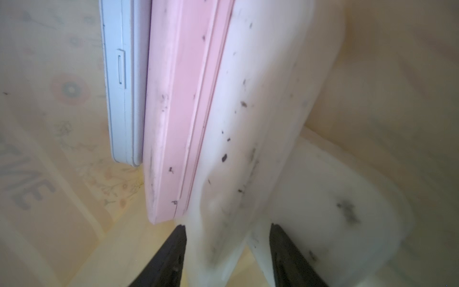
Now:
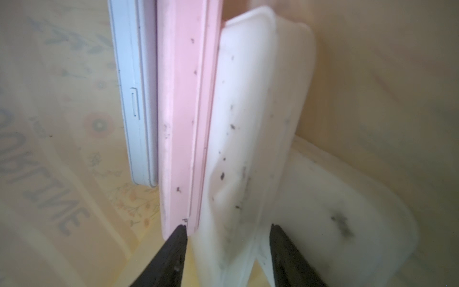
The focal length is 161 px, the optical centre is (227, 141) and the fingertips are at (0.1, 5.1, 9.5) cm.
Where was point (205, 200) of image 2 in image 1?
[197, 182]
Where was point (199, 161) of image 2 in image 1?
[196, 140]
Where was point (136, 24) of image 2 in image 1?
out of view
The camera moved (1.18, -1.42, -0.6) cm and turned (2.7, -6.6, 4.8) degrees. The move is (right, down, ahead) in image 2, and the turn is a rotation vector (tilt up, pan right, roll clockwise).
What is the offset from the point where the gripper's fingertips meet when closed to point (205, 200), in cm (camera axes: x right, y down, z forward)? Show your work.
In image 1: (197, 182)
Lens distortion: small, but non-square pixels can throw off triangulation
Estimated depth ≈ 11.9 cm
Right of the camera ≈ -1.7 cm
Down from the camera ≈ 4.0 cm
From the fingertips = (right, down, depth) − fingertips = (-1.7, 4.0, 11.9) − (0.1, 5.1, 9.5) = (-1.8, -1.1, 2.4) cm
Between the fingers? no
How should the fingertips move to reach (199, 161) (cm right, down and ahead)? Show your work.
In image 1: (196, 140)
Lens distortion: small, but non-square pixels can throw off triangulation
Estimated depth ≈ 11.4 cm
Right of the camera ≈ -2.1 cm
Down from the camera ≈ 1.3 cm
From the fingertips = (right, down, depth) − fingertips = (-2.1, 1.3, 11.4) − (0.1, 5.1, 9.5) = (-2.2, -3.8, 1.9) cm
Between the fingers? no
